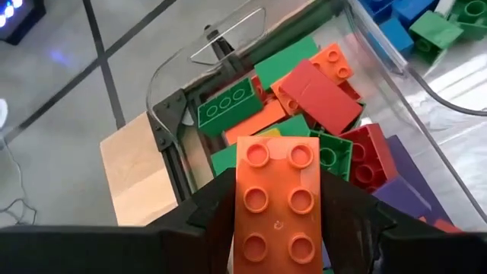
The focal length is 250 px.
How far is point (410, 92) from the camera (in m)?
0.229
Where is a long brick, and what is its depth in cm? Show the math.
Pixel: (278, 205)
Opposite edges: (235, 204), (320, 204)
Span in the image = 320 - 235 = 85 px
Physical span ≈ 3.1 cm
Depth = focal length · physical span / span in the image = 250 · 3.1 / 85 = 9.1 cm
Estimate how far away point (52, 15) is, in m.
2.175
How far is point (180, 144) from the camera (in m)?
0.307
